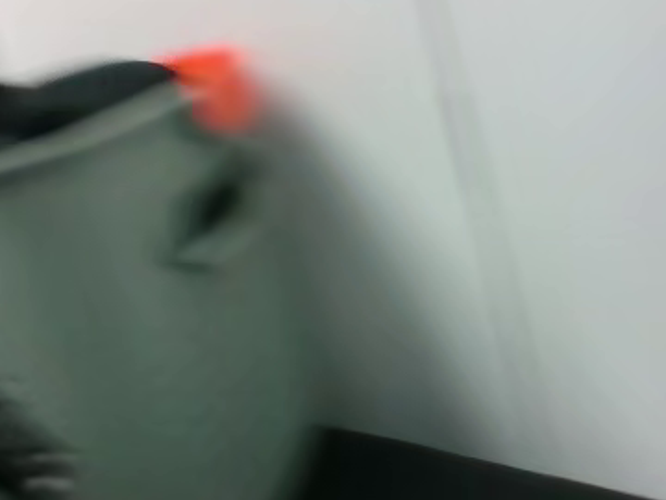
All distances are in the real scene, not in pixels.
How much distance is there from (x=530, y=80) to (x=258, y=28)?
0.164 meters

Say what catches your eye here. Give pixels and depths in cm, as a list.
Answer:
- grey basket [108,384]: 45.5 cm

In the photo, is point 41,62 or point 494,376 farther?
point 41,62

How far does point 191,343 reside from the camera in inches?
19.28

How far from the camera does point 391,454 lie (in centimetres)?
63.6

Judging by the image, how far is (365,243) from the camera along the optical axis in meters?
0.625

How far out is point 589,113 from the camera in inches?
19.93

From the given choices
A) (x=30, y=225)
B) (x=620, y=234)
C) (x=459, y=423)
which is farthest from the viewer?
(x=459, y=423)

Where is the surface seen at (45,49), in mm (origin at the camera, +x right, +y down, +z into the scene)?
(-192, -134, 757)

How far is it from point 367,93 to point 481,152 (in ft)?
0.230

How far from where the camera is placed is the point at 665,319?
0.528 m

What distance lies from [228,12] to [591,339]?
0.262m

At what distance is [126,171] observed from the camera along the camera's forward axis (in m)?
0.456

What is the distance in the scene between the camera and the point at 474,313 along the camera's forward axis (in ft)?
1.964

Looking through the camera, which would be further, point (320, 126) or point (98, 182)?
point (320, 126)

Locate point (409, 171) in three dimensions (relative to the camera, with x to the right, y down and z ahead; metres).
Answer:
(0.040, -0.041, 0.583)

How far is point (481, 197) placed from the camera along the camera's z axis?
1.845 feet

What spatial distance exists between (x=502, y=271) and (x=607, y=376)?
74 millimetres
